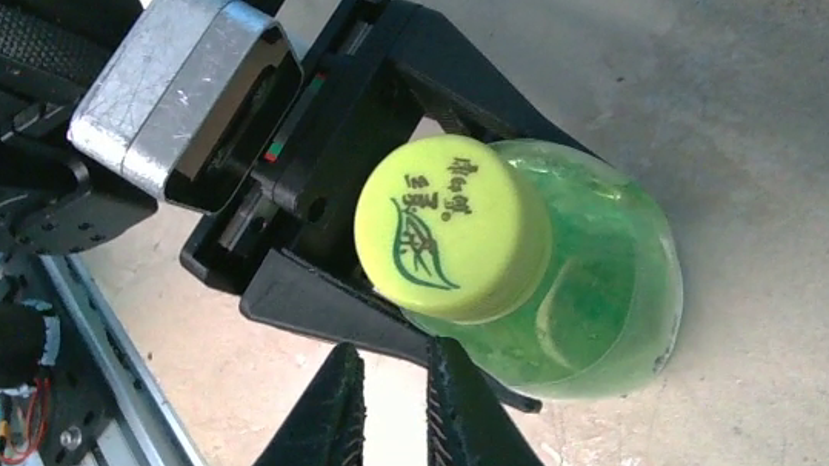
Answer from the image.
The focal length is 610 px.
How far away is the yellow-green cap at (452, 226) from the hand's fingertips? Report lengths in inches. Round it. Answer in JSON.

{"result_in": 1}

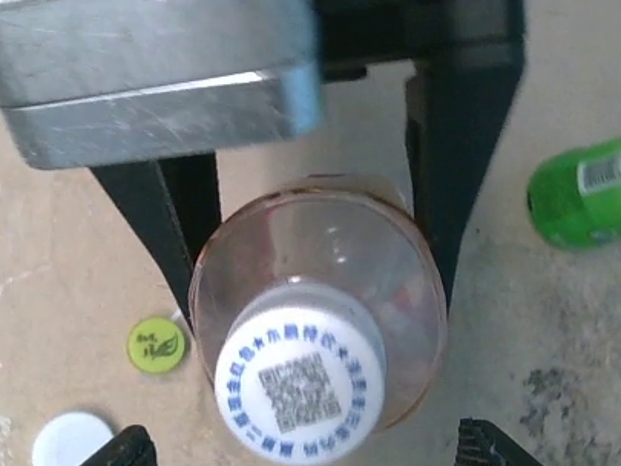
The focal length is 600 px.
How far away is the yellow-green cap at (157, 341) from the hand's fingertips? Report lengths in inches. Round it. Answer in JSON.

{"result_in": 9}

